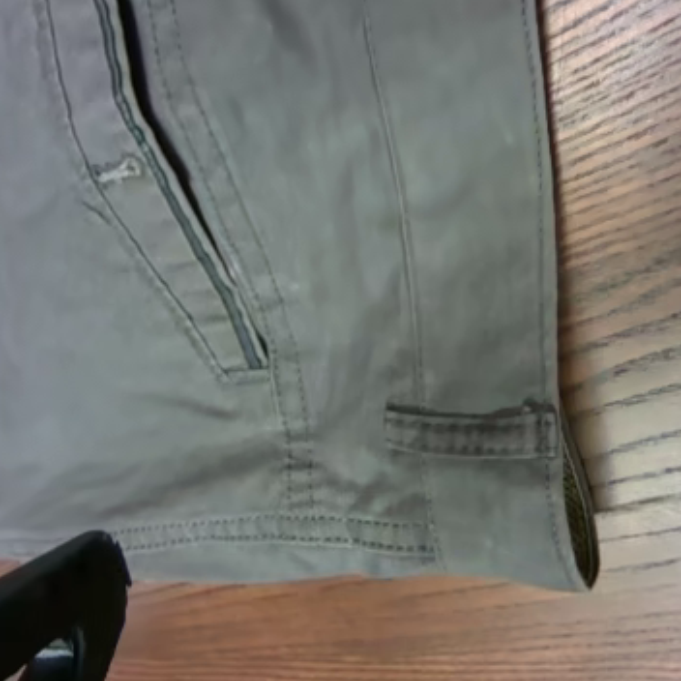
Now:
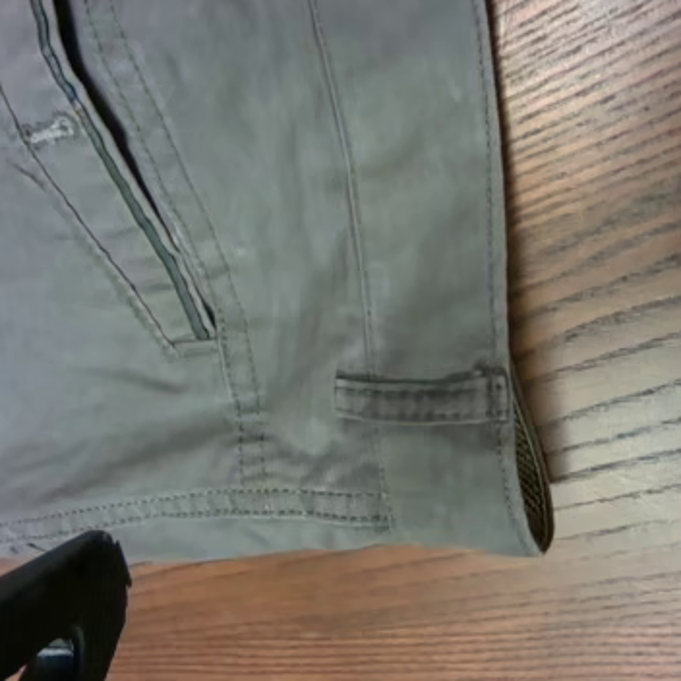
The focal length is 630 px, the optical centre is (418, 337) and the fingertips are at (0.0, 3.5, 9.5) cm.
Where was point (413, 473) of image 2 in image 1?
[460, 505]
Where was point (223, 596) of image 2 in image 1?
[265, 618]
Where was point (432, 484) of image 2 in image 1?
[479, 517]
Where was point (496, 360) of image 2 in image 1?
[545, 397]
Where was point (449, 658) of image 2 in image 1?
out of view
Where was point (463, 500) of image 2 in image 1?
[510, 534]
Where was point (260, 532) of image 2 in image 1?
[305, 558]
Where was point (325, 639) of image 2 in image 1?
[366, 663]
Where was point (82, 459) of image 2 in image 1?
[137, 480]
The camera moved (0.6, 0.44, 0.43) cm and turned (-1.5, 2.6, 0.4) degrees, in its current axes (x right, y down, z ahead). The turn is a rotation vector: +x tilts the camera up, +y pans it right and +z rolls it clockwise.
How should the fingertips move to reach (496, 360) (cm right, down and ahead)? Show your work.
Match in image 1: (545, 397)
Lens distortion: small
Corrected for the turn = (545, 397) rotated by (1.5, -2.6, -0.4) degrees = (516, 379)
Disparity in x = 516 − 496 = 20 px
Pixels from centre = 516 − 418 = 98 px
Depth = (focal length × move right − pixels from centre × move ahead) ÷ disparity = (630 × 0.6 − 98 × 0.43) ÷ 20 = (378 − 42.14) ÷ 20 = 335.86 ÷ 20 = 16.8 cm
Right of the camera = (x − centre x) × depth ÷ focal length = (496 − 418) × 16.8 ÷ 630 = 2.1 cm
Down from the camera = (y − centre y) × depth ÷ focal length = (360 − 337) × 16.8 ÷ 630 = 0.6 cm
From the fingertips = (right, down, depth) − fingertips = (2.1, 0.6, 16.8) − (0.0, 3.5, 9.5) = (2.1, -2.9, 7.3) cm
Between the fingers? no
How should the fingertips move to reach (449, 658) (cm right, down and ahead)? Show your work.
Match in image 1: out of view, so can't triangulate
Depth by eye ≈ 22.0 cm
Right of the camera = (x − centre x) × depth ÷ focal length = (449 − 418) × 22.0 ÷ 630 = 1.1 cm
Down from the camera = (y − centre y) × depth ÷ focal length = (658 − 337) × 22.0 ÷ 630 = 11.2 cm
From the fingertips = (right, down, depth) − fingertips = (1.1, 11.2, 22.0) − (0.0, 3.5, 9.5) = (1.1, 7.7, 12.5) cm
Between the fingers? no
